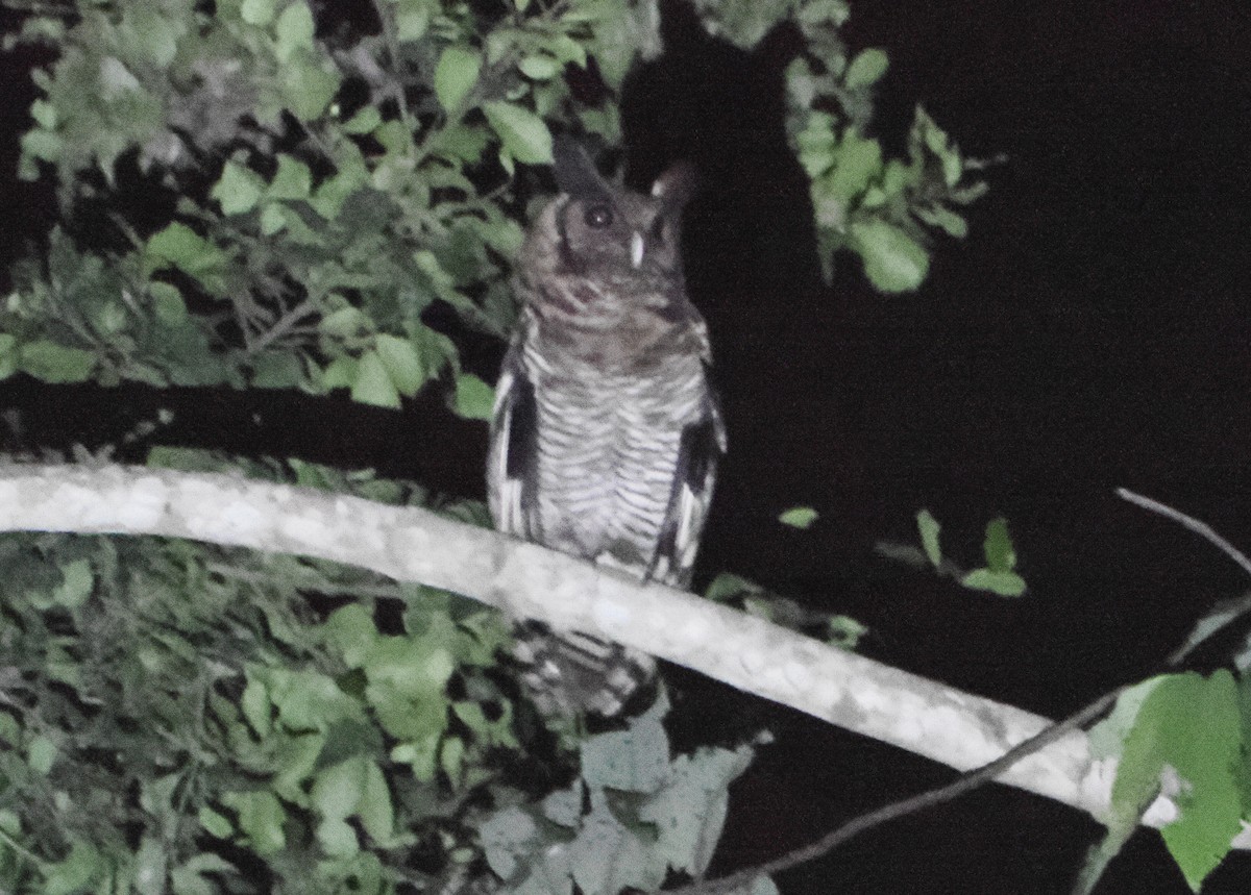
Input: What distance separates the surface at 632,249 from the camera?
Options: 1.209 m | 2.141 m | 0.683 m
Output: 1.209 m
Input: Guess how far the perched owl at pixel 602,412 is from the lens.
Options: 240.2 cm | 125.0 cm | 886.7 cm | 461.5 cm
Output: 125.0 cm
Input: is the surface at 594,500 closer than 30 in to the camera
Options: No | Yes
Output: No
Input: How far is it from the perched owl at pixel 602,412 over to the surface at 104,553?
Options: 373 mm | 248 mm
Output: 373 mm
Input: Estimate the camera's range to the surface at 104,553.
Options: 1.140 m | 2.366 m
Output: 1.140 m
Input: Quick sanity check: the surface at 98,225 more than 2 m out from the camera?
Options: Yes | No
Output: No
